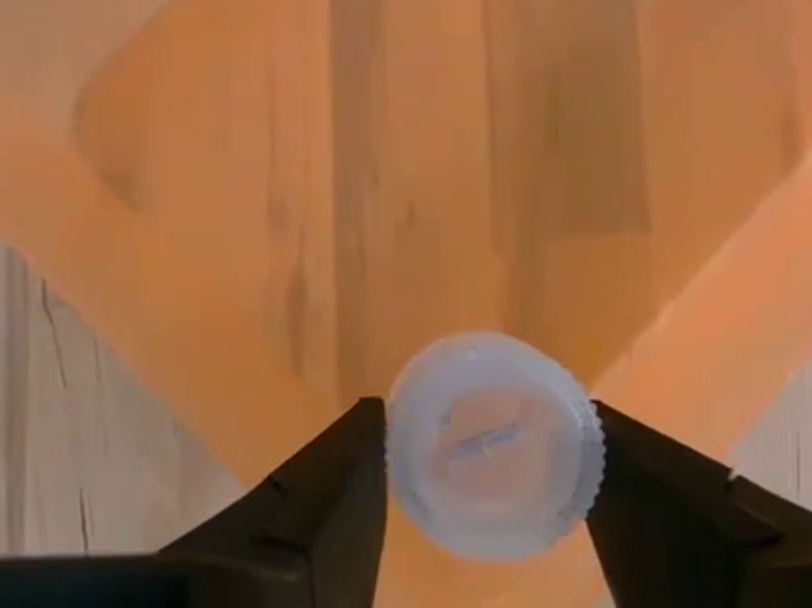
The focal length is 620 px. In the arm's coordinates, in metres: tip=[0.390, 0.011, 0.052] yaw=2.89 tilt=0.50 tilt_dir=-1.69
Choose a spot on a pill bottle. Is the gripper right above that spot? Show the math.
Pill bottle: pixel (489, 445)
Spot straight below the gripper: (489, 420)
Offset right in the picture ≈ 0.000 m
Offset up in the picture ≈ -0.003 m
Picture right, in the arm's axes = (cos(yaw), sin(yaw)) = (cos(2.89), sin(2.89)) = (-0.969, 0.249)
Picture up, in the arm's axes = (-sin(yaw), cos(yaw)) = (-0.249, -0.969)
Move = offset right · picture right + offset up · picture up = 0.000 · (-0.969, 0.249) + (-0.003) · (-0.249, -0.969) = (0.001, 0.003) m
Target = tip + move = (0.390, 0.011) + (0.001, 0.003) = (0.391, 0.014) m
Distance to move = √(0.001² + 0.003²) = 0.003 m
Lined up (within 0.02 m)? 0.003 < 0.02, so yes
